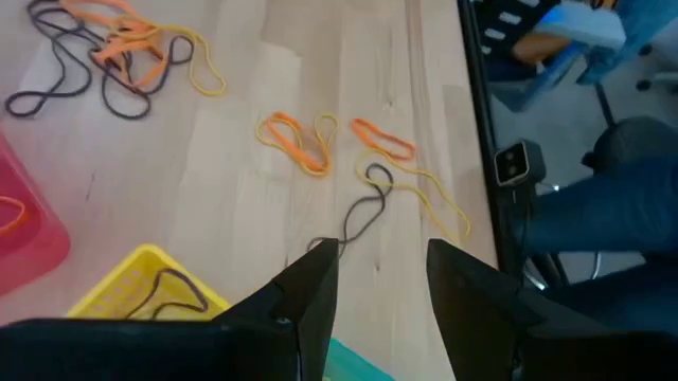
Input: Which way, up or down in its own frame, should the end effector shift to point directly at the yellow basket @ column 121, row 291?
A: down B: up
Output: A
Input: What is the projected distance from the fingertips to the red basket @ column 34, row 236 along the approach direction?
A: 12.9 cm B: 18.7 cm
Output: A
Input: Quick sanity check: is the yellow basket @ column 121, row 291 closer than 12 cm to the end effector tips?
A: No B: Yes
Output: A
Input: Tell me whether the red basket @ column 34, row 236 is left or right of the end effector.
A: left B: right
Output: A
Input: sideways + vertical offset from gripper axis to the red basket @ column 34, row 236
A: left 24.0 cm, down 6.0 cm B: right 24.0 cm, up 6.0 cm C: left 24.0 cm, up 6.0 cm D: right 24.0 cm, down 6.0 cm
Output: A
